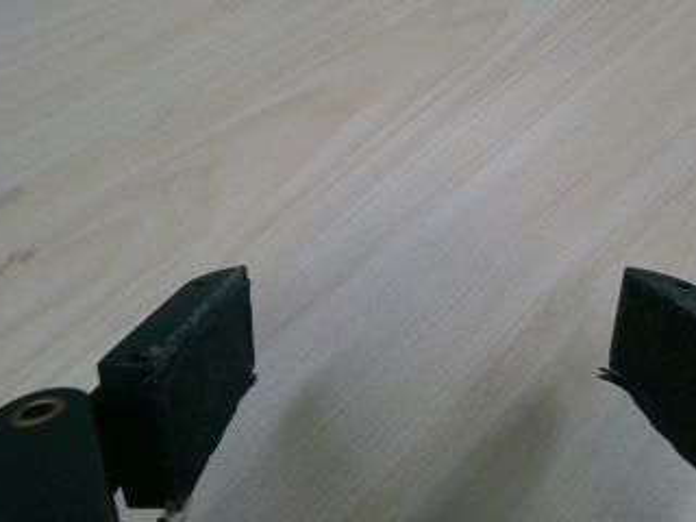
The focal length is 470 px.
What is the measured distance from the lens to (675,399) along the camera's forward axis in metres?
0.076

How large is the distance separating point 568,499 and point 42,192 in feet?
0.592

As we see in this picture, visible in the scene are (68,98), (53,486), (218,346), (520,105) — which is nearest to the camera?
(53,486)

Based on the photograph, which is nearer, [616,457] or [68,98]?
[616,457]

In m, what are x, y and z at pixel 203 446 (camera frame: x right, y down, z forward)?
(-0.023, 0.030, 0.078)

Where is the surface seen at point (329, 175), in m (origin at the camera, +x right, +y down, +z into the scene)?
(-0.006, -0.028, 0.156)

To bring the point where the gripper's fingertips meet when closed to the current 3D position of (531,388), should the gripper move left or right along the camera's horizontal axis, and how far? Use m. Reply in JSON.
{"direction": "right", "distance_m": 0.027}

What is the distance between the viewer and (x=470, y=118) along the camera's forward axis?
16.1cm

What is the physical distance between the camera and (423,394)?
0.119 m

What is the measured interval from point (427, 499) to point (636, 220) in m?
0.100

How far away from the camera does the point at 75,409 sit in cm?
6.5

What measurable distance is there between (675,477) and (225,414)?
0.102 metres

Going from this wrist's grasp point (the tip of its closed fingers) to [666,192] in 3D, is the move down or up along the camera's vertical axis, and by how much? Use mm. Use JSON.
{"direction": "up", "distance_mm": 29}

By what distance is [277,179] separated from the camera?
0.515ft

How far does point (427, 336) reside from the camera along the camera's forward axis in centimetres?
12.6

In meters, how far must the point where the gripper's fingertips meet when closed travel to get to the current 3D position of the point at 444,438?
0.036

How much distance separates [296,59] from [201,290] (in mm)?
129

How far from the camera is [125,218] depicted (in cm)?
15.6

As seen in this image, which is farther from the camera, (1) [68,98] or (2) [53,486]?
(1) [68,98]

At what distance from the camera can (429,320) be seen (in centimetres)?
12.8

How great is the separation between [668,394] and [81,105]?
20.4 cm

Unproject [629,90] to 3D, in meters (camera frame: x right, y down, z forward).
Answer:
(0.102, -0.062, 0.161)

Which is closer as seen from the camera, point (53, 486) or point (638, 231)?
point (53, 486)

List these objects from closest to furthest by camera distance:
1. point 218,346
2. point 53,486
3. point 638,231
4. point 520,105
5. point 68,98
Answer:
point 53,486, point 218,346, point 638,231, point 520,105, point 68,98

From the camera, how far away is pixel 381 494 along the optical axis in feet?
0.359

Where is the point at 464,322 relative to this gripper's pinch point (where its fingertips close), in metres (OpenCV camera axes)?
(0.012, 0.009, 0.014)

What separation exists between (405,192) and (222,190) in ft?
0.194
